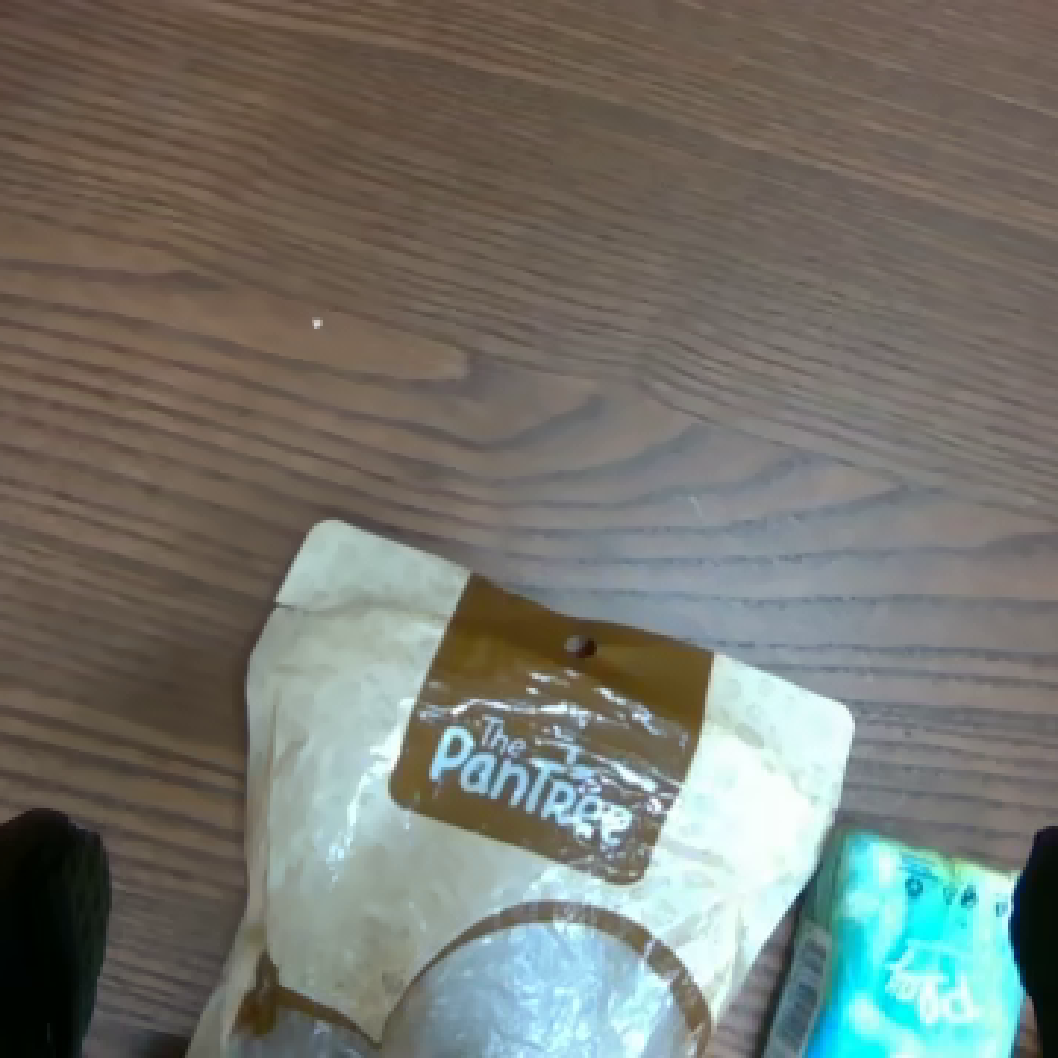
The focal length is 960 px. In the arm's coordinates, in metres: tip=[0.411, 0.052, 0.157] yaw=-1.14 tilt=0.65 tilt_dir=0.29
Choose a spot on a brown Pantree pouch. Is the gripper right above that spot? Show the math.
Brown Pantree pouch: pixel (545, 783)
Where the gripper would land: (489, 775)
Offset right in the picture ≈ 0.014 m
Offset up in the picture ≈ -0.002 m
Picture right, in the arm's axes = (cos(yaw), sin(yaw)) = (cos(-1.14), sin(-1.14)) = (0.418, -0.909)
Picture up, in the arm's axes = (-sin(yaw), cos(yaw)) = (0.909, 0.418)
Move = offset right * picture right + offset up * picture up = 0.014 * (0.418, -0.909) + (-0.002) * (0.909, 0.418) = (0.004, -0.014) m
New position = tip + move = (0.411, 0.052) + (0.004, -0.014) = (0.415, 0.038) m
Distance to move = sqrt(0.004^2 + (-0.014)^2) = 0.015 m
Lined up (within 0.02 m)? 0.015 < 0.02, so yes
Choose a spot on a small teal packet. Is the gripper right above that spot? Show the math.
Small teal packet: pixel (906, 974)
Where the gripper would land: (489, 775)
Offset right in the picture ≈ 0.102 m
Offset up in the picture ≈ -0.048 m
Picture right, in the arm's axes = (cos(yaw), sin(yaw)) = (cos(-1.14), sin(-1.14)) = (0.418, -0.909)
Picture up, in the arm's axes = (-sin(yaw), cos(yaw)) = (0.909, 0.418)
Move = offset right * picture right + offset up * picture up = 0.102 * (0.418, -0.909) + (-0.048) * (0.909, 0.418) = (-0.001, -0.113) m
New position = tip + move = (0.411, 0.052) + (-0.001, -0.113) = (0.410, -0.061) m
Distance to move = sqrt((-0.001)^2 + (-0.113)^2) = 0.113 m
Lined up (within 0.02 m)? 0.113 >= 0.02, so no
